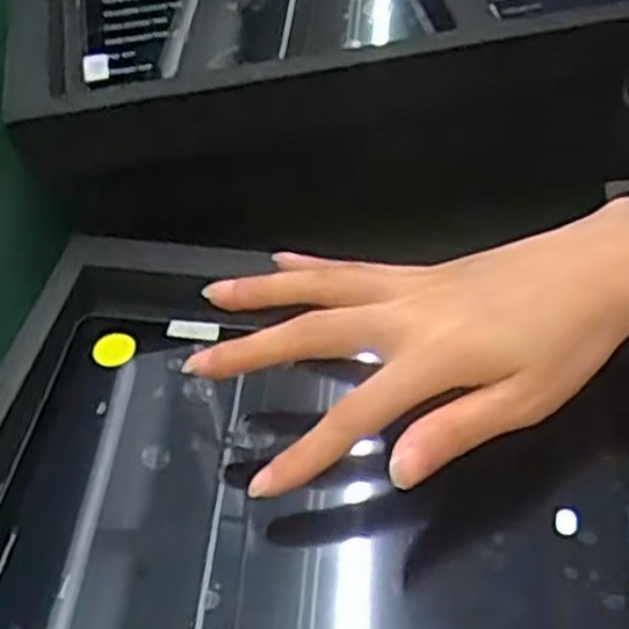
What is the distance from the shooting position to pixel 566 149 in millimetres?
423

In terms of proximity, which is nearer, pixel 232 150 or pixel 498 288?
pixel 498 288

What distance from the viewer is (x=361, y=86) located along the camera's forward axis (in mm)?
401

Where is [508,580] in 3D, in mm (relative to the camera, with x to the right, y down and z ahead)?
(73, 99, 324)

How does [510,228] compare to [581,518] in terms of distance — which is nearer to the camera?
[581,518]

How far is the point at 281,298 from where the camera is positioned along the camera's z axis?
35.3 cm

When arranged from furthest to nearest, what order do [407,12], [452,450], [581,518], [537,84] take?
[407,12], [537,84], [581,518], [452,450]

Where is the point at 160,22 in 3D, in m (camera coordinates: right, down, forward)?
(-0.077, -0.147, 0.452)

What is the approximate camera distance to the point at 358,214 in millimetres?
461

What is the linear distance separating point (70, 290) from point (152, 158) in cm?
7.2

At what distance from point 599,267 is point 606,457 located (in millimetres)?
92

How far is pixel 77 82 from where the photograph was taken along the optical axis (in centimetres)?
42.0

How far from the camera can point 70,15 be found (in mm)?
446

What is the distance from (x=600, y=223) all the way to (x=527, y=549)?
0.131m

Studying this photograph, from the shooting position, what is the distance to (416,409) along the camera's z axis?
12.57 inches

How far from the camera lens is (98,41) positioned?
0.441 meters

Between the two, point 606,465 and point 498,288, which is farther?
point 606,465

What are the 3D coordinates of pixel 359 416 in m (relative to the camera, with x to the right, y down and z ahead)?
(0.017, 0.037, 0.319)

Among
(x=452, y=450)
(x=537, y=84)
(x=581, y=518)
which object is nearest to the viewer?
(x=452, y=450)

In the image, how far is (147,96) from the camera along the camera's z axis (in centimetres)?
38.7

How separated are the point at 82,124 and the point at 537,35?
8.24 inches

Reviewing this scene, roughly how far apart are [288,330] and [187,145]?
0.125 meters

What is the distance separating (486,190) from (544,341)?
5.93 inches
